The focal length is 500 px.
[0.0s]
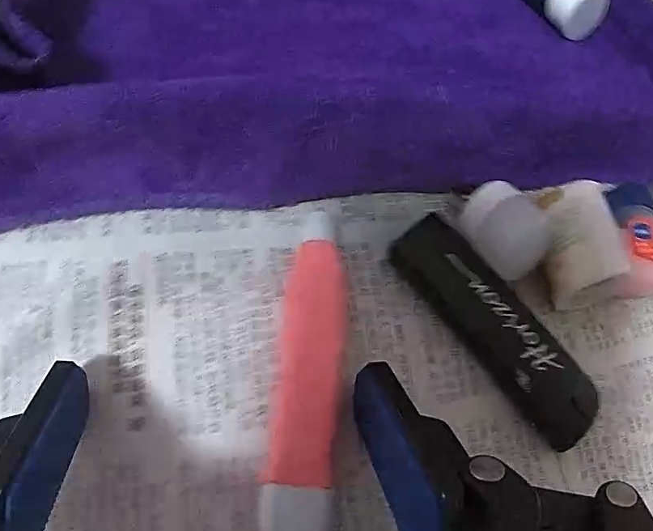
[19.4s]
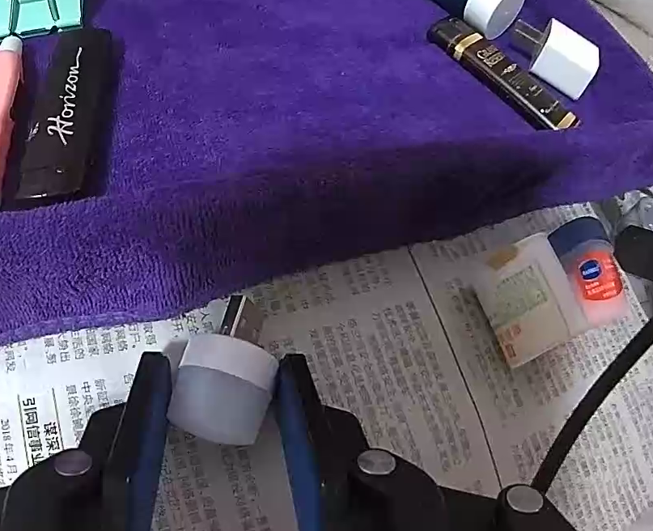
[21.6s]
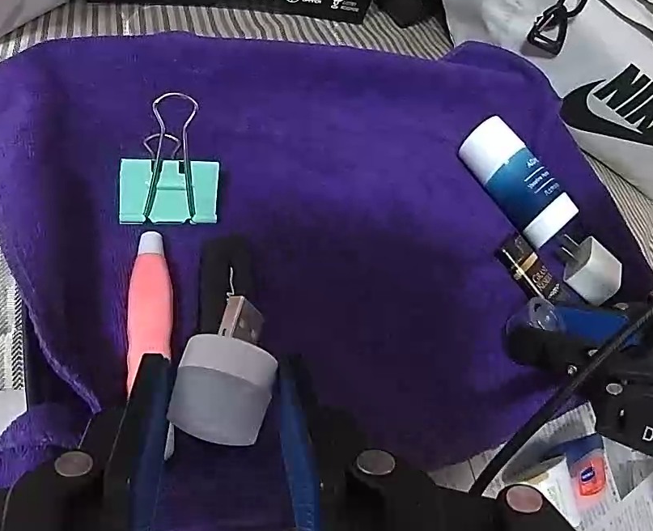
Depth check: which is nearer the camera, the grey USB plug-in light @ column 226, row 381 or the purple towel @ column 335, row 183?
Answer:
The grey USB plug-in light
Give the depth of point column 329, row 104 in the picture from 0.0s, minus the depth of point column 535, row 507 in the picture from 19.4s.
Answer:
5.4 centimetres
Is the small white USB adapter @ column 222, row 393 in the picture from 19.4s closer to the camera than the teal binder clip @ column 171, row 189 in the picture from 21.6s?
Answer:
Yes
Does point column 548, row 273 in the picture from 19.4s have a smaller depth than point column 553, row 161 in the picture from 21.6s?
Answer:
Yes
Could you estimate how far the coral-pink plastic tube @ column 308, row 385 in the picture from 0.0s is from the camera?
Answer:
11.5 centimetres
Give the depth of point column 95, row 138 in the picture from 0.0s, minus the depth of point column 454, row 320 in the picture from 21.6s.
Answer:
-11.5 centimetres
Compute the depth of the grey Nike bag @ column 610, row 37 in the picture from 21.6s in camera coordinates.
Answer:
30.0 centimetres
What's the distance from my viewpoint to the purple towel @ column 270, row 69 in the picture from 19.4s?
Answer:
17.7 centimetres
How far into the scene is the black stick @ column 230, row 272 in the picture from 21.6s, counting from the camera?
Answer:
18.8 centimetres
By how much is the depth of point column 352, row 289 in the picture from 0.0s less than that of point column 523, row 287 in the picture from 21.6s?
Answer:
11.6 centimetres
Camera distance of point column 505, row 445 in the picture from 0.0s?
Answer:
12.7 centimetres
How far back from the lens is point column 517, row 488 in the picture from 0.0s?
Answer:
7.5 centimetres
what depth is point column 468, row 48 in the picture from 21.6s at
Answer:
32.5 centimetres
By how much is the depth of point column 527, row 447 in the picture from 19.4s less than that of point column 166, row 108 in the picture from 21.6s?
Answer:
8.7 centimetres
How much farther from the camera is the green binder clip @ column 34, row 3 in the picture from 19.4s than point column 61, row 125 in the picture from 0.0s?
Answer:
4.3 centimetres
